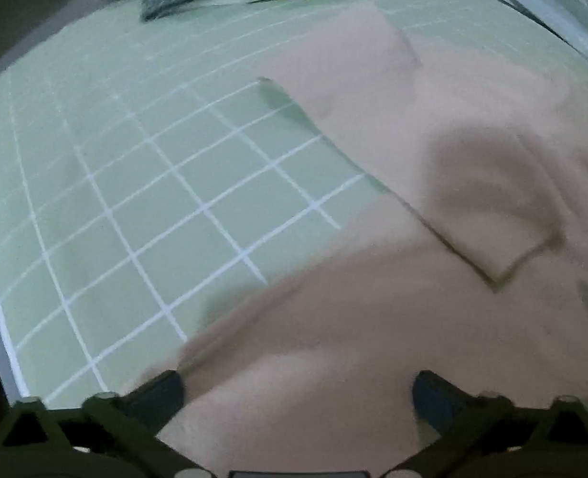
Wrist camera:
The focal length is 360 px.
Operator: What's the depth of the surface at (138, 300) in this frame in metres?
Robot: around 0.170 metres
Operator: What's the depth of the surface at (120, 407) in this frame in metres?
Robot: around 0.085 metres
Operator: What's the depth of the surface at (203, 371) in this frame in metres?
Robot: around 0.151 metres
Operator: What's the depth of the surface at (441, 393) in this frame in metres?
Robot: around 0.104 metres
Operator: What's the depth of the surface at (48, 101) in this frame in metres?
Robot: around 0.270 metres
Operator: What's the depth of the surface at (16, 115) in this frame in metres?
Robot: around 0.267 metres
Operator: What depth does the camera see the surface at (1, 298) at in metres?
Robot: around 0.171 metres
